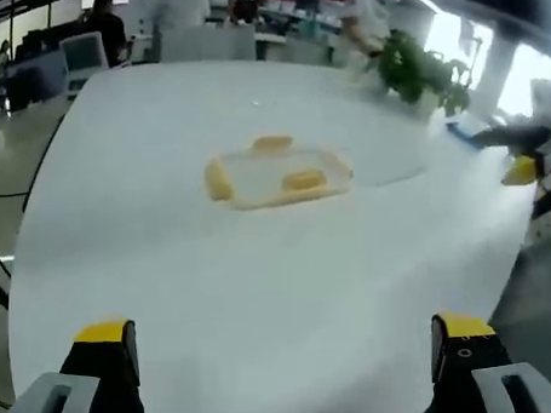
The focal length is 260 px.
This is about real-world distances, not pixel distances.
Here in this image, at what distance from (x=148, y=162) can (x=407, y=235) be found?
0.364 meters

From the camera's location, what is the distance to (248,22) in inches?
128.99

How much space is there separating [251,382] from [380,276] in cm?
16.4

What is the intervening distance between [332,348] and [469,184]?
506 mm

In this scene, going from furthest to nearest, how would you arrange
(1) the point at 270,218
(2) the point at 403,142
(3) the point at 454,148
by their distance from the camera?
(3) the point at 454,148
(2) the point at 403,142
(1) the point at 270,218

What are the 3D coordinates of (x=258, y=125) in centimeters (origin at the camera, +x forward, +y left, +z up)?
(46.9, 3.3, 15.3)

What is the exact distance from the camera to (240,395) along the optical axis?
14.4 cm

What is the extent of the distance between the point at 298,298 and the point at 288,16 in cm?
535.1

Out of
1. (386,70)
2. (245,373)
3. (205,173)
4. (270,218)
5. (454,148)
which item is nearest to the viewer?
(245,373)

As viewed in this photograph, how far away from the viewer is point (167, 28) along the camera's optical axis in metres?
1.669

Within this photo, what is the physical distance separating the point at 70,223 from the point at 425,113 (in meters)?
0.978

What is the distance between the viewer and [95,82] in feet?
2.042

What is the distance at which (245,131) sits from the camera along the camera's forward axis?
1.442 feet

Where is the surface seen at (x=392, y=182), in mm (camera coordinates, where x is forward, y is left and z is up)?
(392, -194, 40)

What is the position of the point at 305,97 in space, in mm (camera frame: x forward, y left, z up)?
(672, -83, 305)

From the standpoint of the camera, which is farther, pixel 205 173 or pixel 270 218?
pixel 205 173

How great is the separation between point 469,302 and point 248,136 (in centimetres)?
41.4

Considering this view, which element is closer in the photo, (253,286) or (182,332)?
(182,332)

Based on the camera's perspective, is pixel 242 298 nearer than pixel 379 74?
Yes

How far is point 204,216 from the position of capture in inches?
10.67

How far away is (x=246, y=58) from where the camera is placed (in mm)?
1062

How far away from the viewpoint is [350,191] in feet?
1.146

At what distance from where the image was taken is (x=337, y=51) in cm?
149.7
